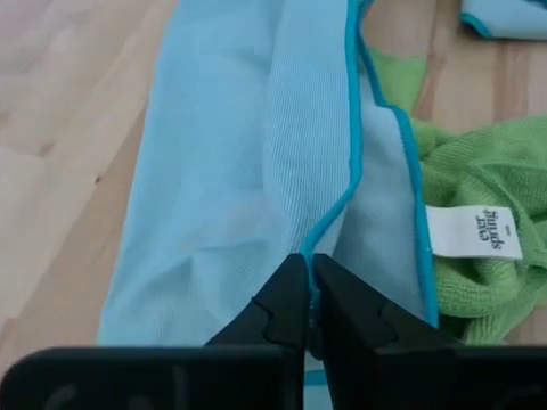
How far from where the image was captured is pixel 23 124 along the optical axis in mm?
269

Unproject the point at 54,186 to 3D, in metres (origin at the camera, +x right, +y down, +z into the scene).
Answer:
(-0.145, -0.012, 0.242)

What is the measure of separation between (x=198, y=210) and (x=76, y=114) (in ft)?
0.446

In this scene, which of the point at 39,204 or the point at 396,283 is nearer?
the point at 396,283

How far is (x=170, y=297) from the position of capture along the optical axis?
0.623ft

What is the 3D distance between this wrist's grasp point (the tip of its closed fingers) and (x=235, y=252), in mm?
81

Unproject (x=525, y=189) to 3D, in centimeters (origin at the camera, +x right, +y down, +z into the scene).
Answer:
(13.8, -0.8, 19.9)

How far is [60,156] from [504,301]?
10.76 inches

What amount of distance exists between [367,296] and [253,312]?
0.024 m

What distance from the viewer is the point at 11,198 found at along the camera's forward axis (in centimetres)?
24.0

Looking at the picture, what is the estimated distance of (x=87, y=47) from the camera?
1.001 ft

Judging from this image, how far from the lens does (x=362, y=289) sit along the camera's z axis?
0.079 m

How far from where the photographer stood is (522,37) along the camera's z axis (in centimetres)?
27.0

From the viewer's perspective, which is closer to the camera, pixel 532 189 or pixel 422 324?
pixel 422 324

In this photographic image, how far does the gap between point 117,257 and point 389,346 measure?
0.187m

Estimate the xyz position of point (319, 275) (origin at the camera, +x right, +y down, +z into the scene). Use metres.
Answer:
(0.011, 0.017, 0.091)

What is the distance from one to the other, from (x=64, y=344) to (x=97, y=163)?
4.58 inches

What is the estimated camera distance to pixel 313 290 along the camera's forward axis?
9.3 cm

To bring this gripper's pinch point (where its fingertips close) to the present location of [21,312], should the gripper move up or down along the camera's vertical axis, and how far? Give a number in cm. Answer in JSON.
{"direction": "down", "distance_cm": 4.0}

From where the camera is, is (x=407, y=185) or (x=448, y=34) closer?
(x=407, y=185)

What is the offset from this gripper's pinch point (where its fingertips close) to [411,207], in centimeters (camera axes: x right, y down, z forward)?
(4.9, -1.9, 5.0)

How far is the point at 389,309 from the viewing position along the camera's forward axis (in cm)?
7.0

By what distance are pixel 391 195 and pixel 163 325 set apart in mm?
127

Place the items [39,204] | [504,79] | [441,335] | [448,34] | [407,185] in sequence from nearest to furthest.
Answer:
[441,335] < [407,185] < [39,204] < [504,79] < [448,34]

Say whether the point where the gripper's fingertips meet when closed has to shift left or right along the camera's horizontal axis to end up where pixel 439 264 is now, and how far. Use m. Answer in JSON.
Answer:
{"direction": "right", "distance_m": 0.061}

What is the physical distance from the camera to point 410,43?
0.282 metres

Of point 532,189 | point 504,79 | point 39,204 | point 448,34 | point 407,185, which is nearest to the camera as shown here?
point 407,185
